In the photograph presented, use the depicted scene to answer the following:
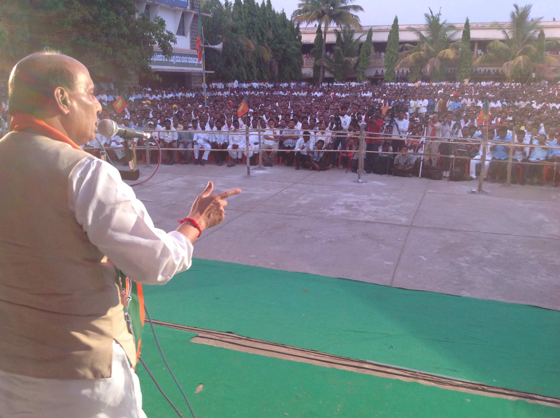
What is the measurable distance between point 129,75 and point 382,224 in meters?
16.8

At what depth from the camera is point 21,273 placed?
1.39m

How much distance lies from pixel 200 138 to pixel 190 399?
30.3ft

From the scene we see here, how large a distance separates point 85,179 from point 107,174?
0.06m

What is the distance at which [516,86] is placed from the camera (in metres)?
34.7

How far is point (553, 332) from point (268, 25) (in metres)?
39.8

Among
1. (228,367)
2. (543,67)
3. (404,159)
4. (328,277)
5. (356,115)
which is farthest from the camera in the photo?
(543,67)

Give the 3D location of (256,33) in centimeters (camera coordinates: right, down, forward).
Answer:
(-186, -1370, 3743)

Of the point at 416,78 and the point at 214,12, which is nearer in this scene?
the point at 214,12

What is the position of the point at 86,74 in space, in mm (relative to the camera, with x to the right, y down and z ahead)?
(-597, -417, 1484)

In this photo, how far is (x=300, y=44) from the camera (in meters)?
45.1

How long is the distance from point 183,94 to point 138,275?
85.9ft

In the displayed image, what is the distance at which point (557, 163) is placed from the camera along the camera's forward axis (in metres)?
8.05

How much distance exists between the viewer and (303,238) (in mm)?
5951

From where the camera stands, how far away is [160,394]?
3.00 m

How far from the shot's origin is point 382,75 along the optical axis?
52.0 m

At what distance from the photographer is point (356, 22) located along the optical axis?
44.3 m

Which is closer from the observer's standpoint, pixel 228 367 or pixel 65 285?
pixel 65 285

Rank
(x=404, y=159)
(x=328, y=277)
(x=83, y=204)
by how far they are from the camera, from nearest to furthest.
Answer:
(x=83, y=204) → (x=328, y=277) → (x=404, y=159)

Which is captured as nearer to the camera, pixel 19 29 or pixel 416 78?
pixel 19 29

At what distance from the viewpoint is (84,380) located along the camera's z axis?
1432 millimetres

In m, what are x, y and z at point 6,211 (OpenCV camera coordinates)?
(-0.79, 0.01, 1.38)

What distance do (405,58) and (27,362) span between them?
153 ft
